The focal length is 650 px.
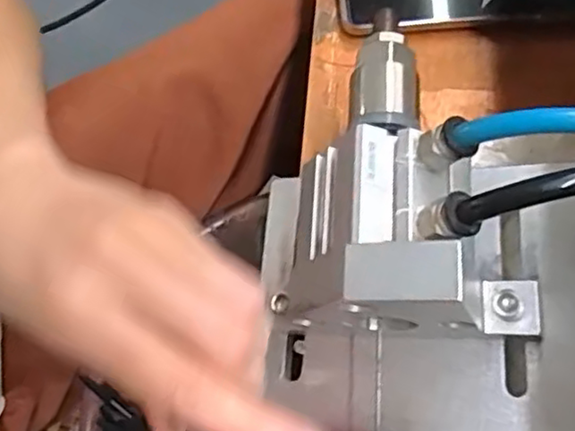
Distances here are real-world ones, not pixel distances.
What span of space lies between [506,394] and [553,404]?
1.6 cm

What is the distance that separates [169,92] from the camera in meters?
0.449

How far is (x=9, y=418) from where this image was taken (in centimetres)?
37.2

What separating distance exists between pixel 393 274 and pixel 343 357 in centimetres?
8.0

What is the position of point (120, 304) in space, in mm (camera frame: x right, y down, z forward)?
(-49, 26, 192)

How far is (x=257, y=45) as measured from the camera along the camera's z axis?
0.454 m

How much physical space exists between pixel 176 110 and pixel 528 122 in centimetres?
29.4

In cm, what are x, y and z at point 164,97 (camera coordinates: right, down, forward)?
(-8.6, -8.3, 45.0)

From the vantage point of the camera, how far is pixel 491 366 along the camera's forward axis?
25.6 cm

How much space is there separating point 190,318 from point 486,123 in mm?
112

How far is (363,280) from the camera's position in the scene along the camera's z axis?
0.213 meters

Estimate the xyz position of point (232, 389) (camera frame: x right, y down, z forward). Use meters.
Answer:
(-0.016, 0.050, 0.195)

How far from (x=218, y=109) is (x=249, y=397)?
29.2cm

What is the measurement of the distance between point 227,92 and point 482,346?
10.44 inches

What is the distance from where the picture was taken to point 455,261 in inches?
8.05

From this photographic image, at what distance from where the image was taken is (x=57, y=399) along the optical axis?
46.3 cm

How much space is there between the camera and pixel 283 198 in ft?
1.030

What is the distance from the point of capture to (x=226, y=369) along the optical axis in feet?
0.640
